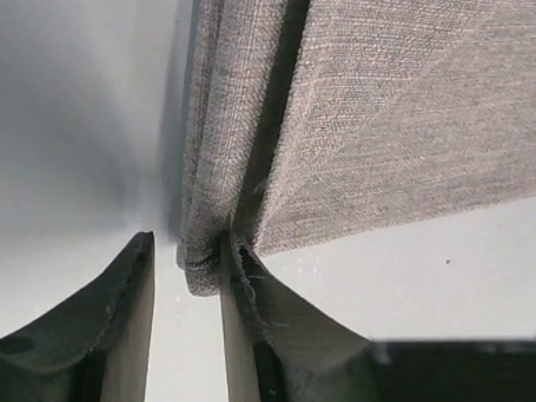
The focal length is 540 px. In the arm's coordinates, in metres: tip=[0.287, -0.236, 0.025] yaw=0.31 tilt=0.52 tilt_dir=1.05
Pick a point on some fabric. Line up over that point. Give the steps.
Fabric: pixel (412, 37)
Spot straight below the gripper: (176, 215)
Error right in the image ≈ 0.074 m
Error up in the image ≈ 0.042 m
Image right, in the arm's axes = (cos(yaw), sin(yaw)) = (cos(0.31), sin(0.31)) = (0.952, 0.305)
Image up, in the arm's axes = (-sin(yaw), cos(yaw)) = (-0.305, 0.952)
Move = error right * image right + error up * image up = 0.074 * (0.952, 0.305) + 0.042 * (-0.305, 0.952) = (0.058, 0.063) m
Target = tip + move = (0.287, -0.236) + (0.058, 0.063) = (0.345, -0.173) m
Distance to move = sqrt(0.058^2 + 0.063^2) = 0.086 m
Lined up already (within 0.02 m)? 0.086 >= 0.02, so no
